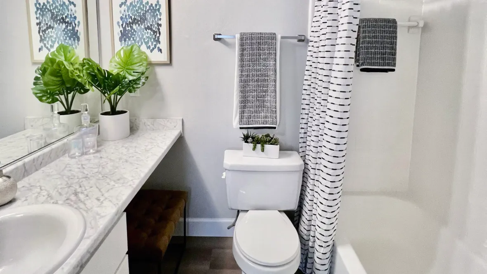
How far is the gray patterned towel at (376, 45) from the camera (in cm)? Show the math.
Edge pixels: (376, 18), (376, 72)
True size ≈ 30.6 cm
Size in pixels = 72 − 18 = 54 px
Focal length ≈ 330 px
Depth = focal length × true size / size in pixels = 330 × 30.6 / 54 = 187.0 cm
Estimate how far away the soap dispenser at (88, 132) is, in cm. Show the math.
Edge pixels: (87, 104), (84, 154)
True size ≈ 25.5 cm
Size in pixels = √((87 − 84)² + (154 − 104)²) = 50 px
Depth = focal length × true size / size in pixels = 330 × 25.5 / 50 = 168.3 cm
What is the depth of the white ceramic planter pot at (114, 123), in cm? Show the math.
Edge pixels: (99, 125), (130, 125)
True size ≈ 17.7 cm
Size in pixels = 130 − 99 = 31 px
Depth = focal length × true size / size in pixels = 330 × 17.7 / 31 = 188.4 cm
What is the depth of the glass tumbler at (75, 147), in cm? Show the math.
Edge pixels: (75, 133), (76, 157)
True size ≈ 11.9 cm
Size in pixels = √((76 − 75)² + (157 − 133)²) = 24 px
Depth = focal length × true size / size in pixels = 330 × 11.9 / 24 = 163.6 cm
